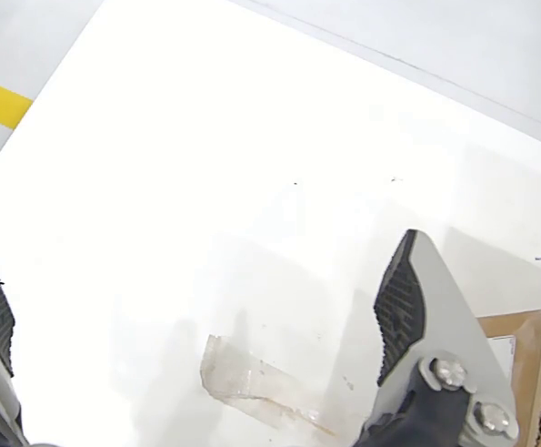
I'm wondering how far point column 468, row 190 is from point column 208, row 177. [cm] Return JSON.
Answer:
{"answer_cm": 29.4}
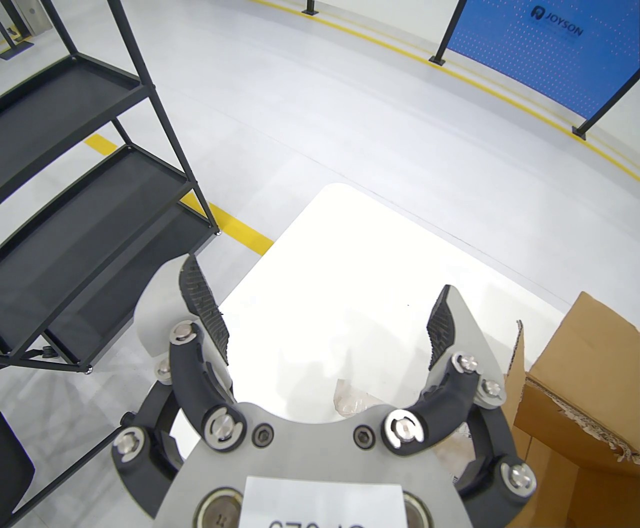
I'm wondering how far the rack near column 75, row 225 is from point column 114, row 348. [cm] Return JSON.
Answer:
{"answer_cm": 49.5}
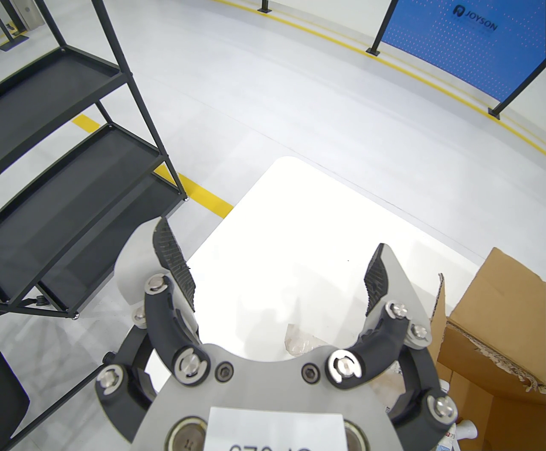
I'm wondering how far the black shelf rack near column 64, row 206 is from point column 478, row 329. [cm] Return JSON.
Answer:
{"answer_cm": 120.5}
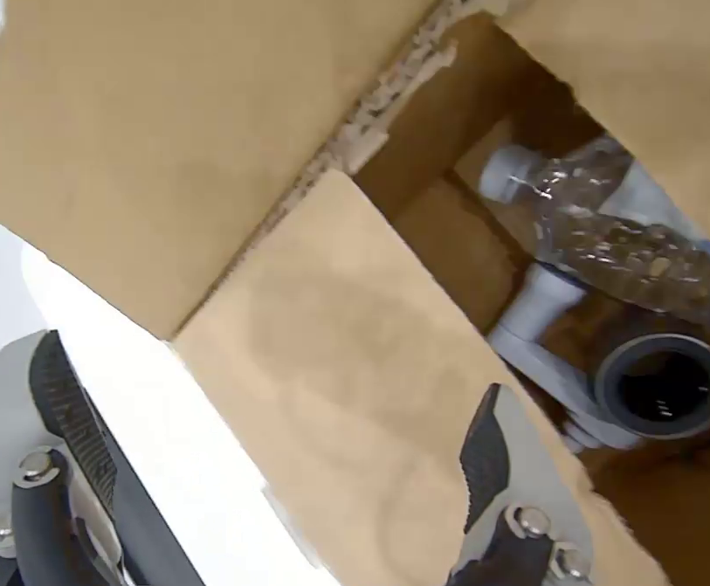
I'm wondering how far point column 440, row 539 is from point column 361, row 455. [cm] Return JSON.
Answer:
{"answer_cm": 4.7}
